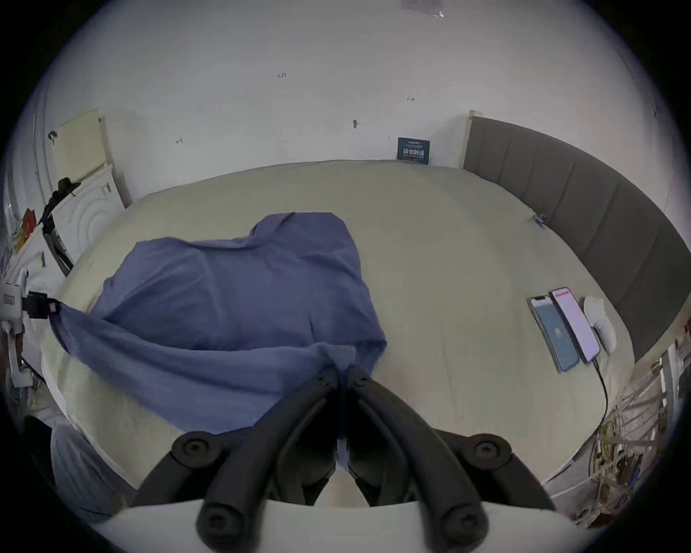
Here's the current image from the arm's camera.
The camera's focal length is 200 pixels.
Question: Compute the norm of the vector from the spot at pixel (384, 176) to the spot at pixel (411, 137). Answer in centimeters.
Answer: ~44.2 centimetres

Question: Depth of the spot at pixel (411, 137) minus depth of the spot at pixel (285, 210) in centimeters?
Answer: ~38.2 centimetres

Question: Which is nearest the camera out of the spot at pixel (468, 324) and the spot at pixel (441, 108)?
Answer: the spot at pixel (468, 324)

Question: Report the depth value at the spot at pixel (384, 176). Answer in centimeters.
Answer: ~66.1 centimetres

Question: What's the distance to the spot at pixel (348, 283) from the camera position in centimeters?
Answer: ~24.3 centimetres

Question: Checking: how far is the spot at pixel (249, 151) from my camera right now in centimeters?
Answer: ~83.9 centimetres

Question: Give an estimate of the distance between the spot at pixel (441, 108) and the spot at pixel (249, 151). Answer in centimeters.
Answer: ~100.0 centimetres

